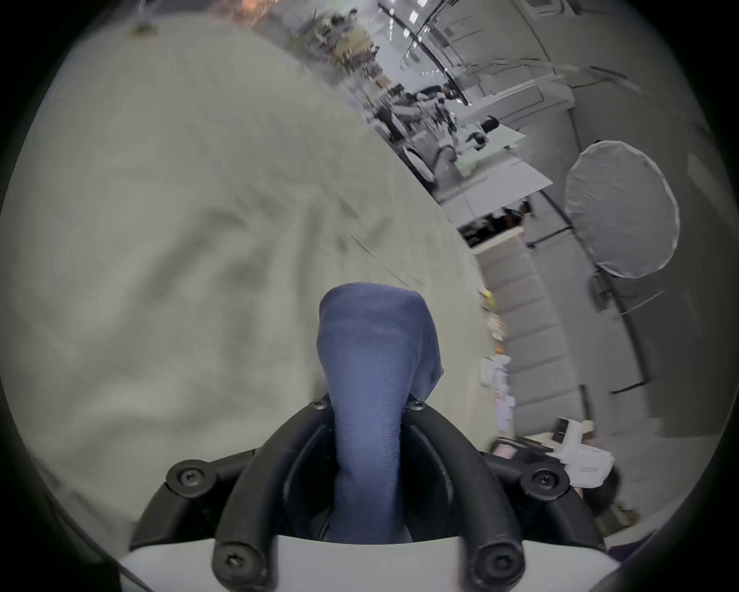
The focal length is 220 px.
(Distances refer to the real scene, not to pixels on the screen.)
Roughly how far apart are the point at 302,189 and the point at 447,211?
3.46 metres

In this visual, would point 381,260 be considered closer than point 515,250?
Yes

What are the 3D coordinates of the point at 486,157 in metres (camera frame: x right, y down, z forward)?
(2.196, -2.624, 3.222)

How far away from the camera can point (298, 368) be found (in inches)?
7.29

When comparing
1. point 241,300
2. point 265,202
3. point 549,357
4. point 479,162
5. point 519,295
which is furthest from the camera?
point 479,162

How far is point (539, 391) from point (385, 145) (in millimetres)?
1285

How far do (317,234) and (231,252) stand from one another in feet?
0.39

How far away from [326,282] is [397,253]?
0.22m

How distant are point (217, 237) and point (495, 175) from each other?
12.776 feet

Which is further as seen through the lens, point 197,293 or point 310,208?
point 310,208

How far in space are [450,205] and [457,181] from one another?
28.83 inches

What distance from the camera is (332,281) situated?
0.857 feet

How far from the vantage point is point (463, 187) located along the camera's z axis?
326.4cm

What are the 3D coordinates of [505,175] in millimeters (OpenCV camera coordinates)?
(2082, -1862, 2628)

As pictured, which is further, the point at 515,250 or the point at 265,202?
the point at 515,250

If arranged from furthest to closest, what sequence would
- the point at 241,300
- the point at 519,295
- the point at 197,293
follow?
the point at 519,295 → the point at 241,300 → the point at 197,293

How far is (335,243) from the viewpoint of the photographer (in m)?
0.29

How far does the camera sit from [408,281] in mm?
423

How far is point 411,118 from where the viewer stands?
116.46 inches

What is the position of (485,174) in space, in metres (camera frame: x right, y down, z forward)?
(1.956, -2.059, 2.998)

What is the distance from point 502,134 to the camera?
285.2cm

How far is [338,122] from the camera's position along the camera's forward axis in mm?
494

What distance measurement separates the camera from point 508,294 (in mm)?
1059
